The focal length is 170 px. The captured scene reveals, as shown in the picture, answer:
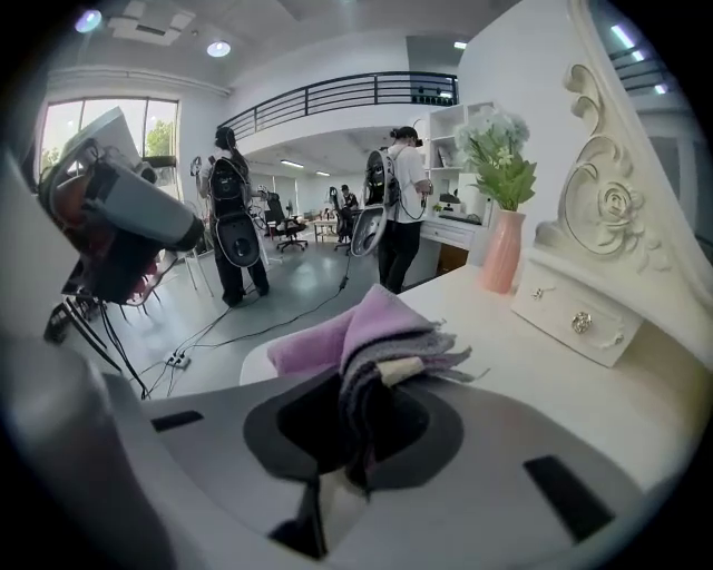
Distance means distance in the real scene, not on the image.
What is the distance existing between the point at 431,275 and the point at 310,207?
12.684ft

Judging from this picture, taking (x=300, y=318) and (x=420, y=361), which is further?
(x=300, y=318)

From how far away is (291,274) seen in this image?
2190 millimetres

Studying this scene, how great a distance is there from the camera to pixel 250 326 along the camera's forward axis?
1.258m

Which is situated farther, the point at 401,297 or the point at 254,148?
the point at 254,148

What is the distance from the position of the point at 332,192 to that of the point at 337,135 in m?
1.618

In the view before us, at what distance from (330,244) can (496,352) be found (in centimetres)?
357.2

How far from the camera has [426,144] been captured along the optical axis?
1404 millimetres

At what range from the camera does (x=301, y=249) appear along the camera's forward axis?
10.509 feet

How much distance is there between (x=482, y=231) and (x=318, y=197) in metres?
4.396

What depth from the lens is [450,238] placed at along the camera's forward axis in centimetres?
121.3

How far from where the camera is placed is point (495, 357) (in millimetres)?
125

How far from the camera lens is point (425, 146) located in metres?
1.428

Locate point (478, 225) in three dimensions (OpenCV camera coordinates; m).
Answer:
(1.140, -0.529, 1.308)

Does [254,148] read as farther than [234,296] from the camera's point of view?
Yes

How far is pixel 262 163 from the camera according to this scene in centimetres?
390.6

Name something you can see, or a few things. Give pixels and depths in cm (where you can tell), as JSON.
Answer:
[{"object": "small drawer", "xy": [574, 318]}, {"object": "cloth", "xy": [373, 333], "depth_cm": 8.6}]

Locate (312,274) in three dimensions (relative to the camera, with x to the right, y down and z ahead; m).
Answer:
(-0.565, -0.108, 2.188)
